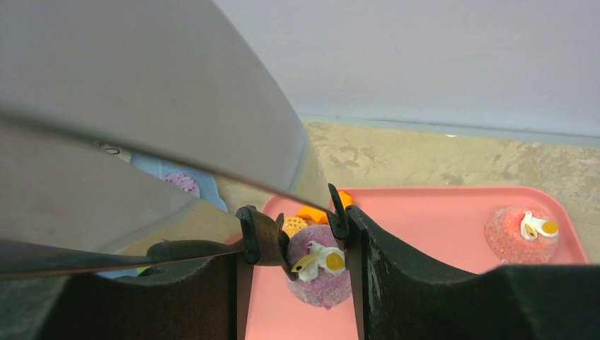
How far away from the viewer does the point at <371, 30> sit?
a: 0.190 m
b: 0.645 m
c: 0.350 m
d: 1.190 m
Answer: c
How far away from the viewer does the point at <353, 236> sit?
a: 0.121 m
b: 0.219 m
Answer: a
How far away from the viewer does the point at <393, 190> sit?
a: 0.341 m
b: 0.840 m
c: 0.535 m
Answer: a
